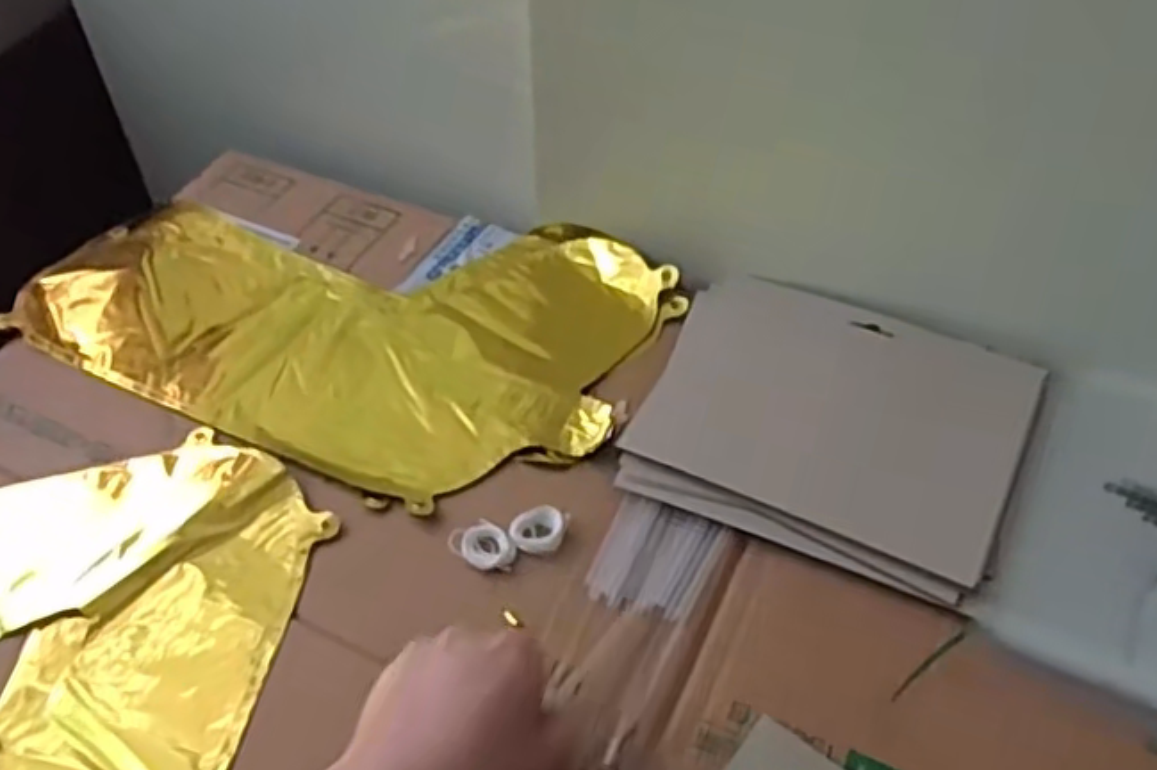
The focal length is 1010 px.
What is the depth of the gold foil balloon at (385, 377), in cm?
66.4
